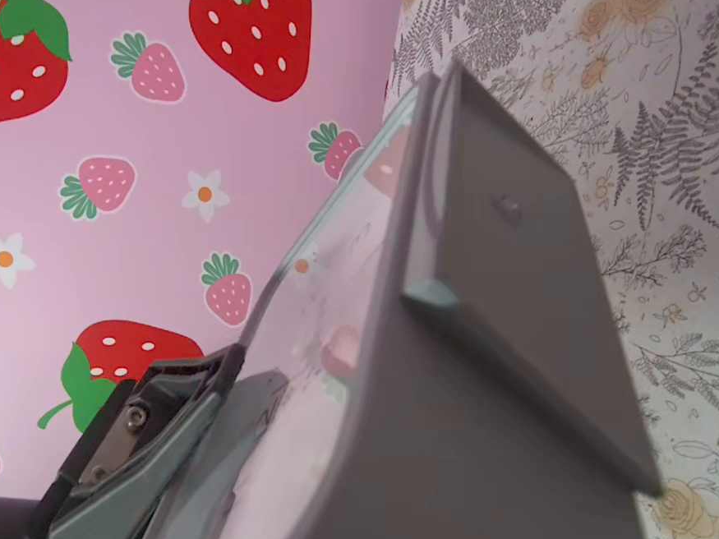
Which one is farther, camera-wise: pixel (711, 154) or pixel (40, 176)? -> Pixel (40, 176).
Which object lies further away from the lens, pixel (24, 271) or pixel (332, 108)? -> Pixel (332, 108).
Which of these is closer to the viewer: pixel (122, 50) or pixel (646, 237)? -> Pixel (646, 237).
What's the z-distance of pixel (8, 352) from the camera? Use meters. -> 0.627 meters.
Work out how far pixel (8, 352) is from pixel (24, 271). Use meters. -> 0.098 meters.
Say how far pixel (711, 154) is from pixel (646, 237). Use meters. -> 0.052 meters.
